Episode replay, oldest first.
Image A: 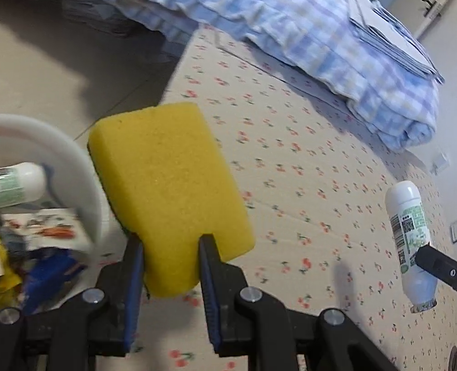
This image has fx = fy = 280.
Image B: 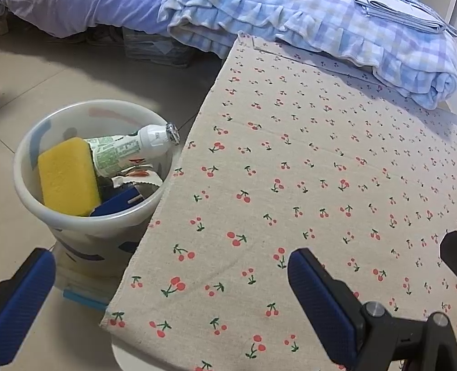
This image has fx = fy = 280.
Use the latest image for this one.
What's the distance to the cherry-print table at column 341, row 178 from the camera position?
0.309 metres, roughly.
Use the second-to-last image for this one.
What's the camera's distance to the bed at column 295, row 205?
Maybe 0.300 metres.
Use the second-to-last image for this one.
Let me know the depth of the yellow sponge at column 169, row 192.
Close to 0.118 metres.
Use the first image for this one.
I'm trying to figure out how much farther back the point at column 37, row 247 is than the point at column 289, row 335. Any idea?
Roughly 0.088 metres farther from the camera.
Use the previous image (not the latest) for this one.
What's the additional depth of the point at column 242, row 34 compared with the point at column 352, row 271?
About 0.118 metres.
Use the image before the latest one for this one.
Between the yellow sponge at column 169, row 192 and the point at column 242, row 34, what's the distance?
0.397 metres or so.
